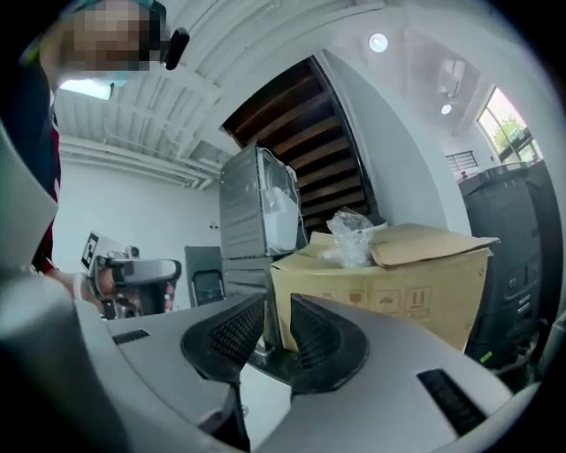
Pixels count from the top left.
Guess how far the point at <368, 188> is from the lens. approx. 1.80 m
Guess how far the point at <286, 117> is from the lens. approx. 1.29 m
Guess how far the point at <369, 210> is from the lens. approx. 1.90 m
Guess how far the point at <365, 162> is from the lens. approx. 1.70 m
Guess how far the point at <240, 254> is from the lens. approx. 0.87 m
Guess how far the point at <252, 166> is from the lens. approx. 0.88 m
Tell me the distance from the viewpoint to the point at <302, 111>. approx. 1.19 m
